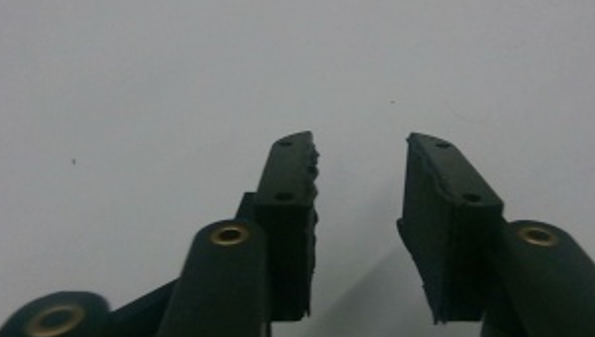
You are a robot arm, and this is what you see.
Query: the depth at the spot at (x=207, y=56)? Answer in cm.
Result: Approximately 20 centimetres.
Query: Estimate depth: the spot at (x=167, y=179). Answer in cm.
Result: Approximately 16 centimetres.
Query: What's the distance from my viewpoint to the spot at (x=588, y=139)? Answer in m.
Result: Approximately 0.15 metres.
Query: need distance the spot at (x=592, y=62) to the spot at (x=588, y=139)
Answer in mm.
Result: Approximately 44 millimetres.
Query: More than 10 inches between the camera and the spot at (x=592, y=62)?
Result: No.
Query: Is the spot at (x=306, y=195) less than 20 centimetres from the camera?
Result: Yes.
